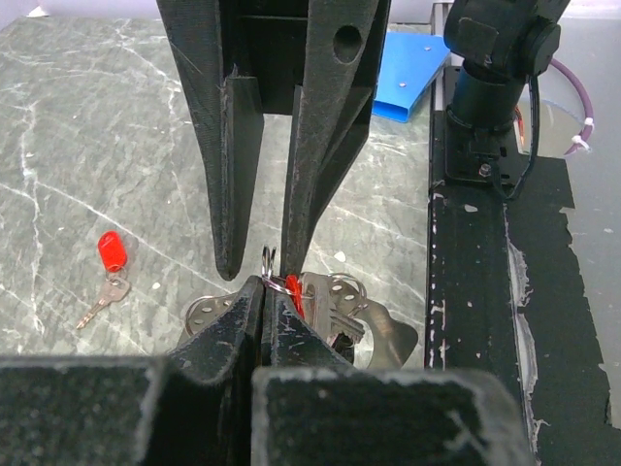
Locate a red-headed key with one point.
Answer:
[296,289]

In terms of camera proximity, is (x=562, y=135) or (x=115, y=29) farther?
(x=115, y=29)

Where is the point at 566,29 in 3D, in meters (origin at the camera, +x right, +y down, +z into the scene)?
(0.345, -0.275, 0.585)

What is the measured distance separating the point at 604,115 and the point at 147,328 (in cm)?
50.8

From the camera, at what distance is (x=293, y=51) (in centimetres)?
15.5

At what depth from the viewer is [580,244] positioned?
1.186ft

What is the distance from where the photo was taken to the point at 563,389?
0.287 metres

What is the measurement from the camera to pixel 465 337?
0.316 meters

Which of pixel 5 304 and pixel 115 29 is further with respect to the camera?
pixel 115 29

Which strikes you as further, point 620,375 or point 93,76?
point 93,76

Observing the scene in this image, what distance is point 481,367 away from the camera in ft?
0.987

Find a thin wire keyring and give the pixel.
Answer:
(270, 260)

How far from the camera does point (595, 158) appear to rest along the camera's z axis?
42.5cm

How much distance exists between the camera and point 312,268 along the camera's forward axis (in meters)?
0.359

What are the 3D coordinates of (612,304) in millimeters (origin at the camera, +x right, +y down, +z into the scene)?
(227, 54, 327)

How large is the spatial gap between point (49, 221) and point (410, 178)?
365mm

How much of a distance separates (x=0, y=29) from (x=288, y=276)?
835mm

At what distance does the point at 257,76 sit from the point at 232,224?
0.212 feet

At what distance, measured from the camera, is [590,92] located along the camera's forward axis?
1.615 ft
